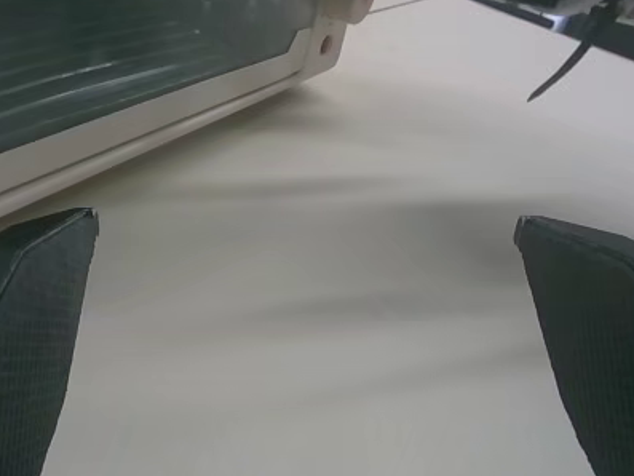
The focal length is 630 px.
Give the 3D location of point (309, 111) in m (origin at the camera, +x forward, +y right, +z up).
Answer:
(0.391, -0.005, 0.079)

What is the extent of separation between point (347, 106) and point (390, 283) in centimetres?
17.2

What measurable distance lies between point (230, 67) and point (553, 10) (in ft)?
0.500

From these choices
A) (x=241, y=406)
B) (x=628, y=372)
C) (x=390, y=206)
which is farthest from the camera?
(x=390, y=206)

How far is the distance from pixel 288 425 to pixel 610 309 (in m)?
0.143

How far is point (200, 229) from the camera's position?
0.275m

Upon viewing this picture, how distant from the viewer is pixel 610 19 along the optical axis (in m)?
0.294

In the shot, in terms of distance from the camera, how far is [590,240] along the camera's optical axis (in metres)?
0.086

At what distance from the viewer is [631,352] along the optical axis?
7.6cm

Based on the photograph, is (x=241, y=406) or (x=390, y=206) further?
(x=390, y=206)

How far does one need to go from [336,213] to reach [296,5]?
0.398ft

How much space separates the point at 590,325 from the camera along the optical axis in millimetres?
85

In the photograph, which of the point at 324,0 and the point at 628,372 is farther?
the point at 324,0

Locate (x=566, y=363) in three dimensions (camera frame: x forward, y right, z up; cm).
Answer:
(9.1, 3.4, -1.7)

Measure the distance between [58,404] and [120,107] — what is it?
199 mm

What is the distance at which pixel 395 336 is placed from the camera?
25.0 cm

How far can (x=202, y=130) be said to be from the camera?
1.116ft

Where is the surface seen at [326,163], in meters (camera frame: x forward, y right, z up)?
(0.346, 0.005, 0.041)

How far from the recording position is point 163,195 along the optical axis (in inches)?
11.31

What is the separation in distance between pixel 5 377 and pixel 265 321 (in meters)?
0.175

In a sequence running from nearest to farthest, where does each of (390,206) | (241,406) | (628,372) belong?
1. (628,372)
2. (241,406)
3. (390,206)

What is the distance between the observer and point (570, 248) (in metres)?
0.090

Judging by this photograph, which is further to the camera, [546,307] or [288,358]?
[288,358]
